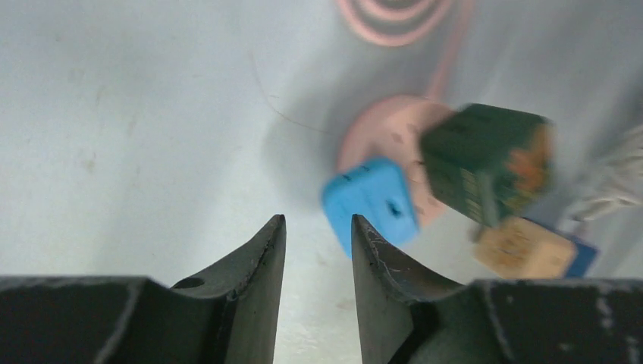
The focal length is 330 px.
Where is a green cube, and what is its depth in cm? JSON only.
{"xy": [487, 148], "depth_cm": 18.3}
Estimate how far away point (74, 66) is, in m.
0.157
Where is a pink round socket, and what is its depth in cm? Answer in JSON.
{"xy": [387, 129], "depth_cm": 21.4}
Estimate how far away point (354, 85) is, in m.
0.222
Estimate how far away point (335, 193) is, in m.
0.198
